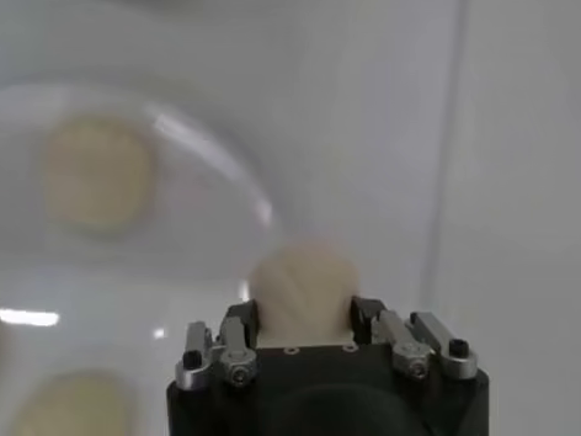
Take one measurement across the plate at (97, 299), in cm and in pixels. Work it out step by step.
Actual size: about 20.8 cm
Opposite edges: (86, 84), (86, 367)
Apparent size = 367 - 84 = 283 px
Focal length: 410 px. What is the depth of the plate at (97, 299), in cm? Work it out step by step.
Distance from the camera = focal length * actual size / apparent size = 410 * 20.8 / 283 = 30.1 cm
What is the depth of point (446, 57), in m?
0.455
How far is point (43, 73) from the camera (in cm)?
30.1
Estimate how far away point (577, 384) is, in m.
0.516
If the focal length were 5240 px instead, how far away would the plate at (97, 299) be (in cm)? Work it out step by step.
Distance from the camera = focal length * actual size / apparent size = 5240 * 20.8 / 283 = 385.1 cm
